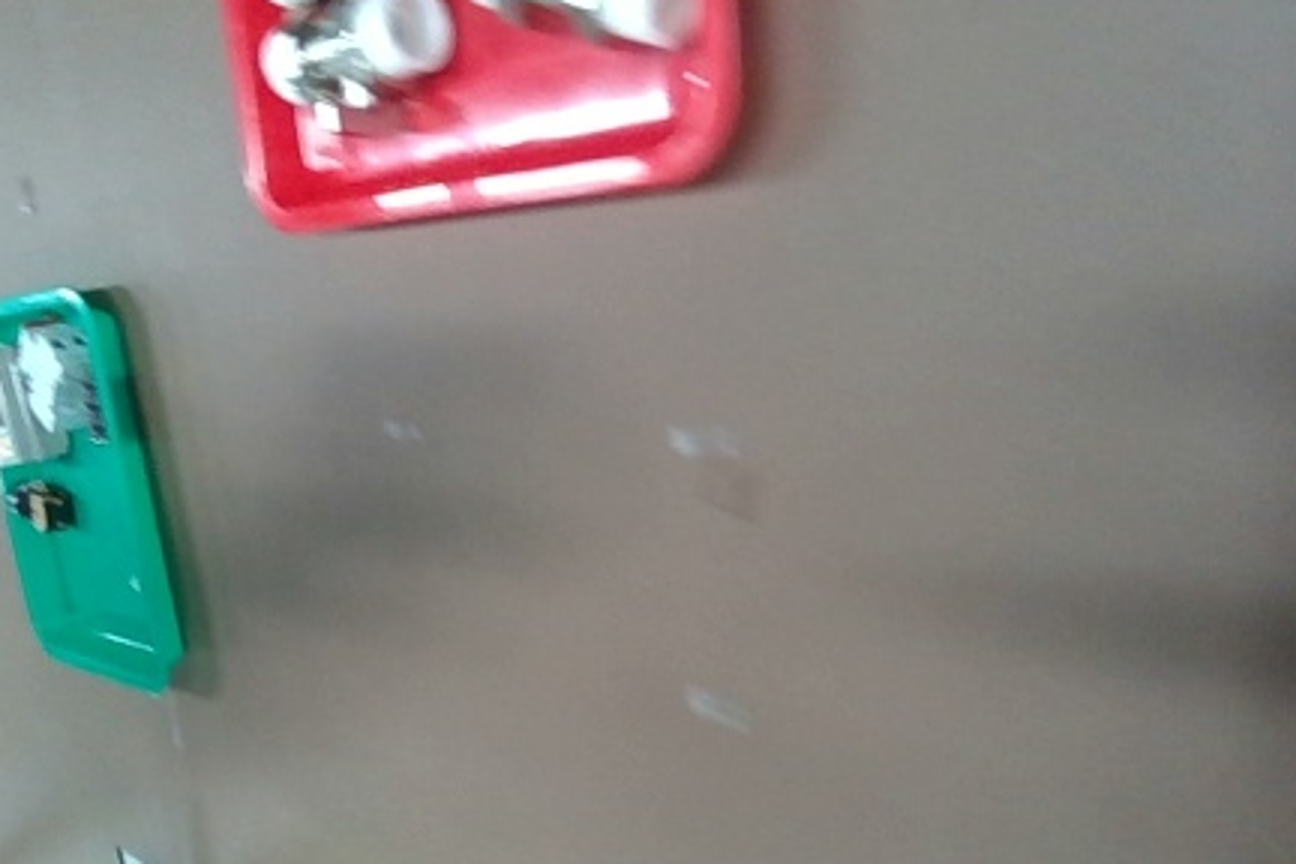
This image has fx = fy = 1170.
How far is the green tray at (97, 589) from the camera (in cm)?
98.1
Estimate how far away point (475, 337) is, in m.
0.611
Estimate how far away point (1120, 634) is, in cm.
41.1
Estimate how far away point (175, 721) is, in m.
1.008
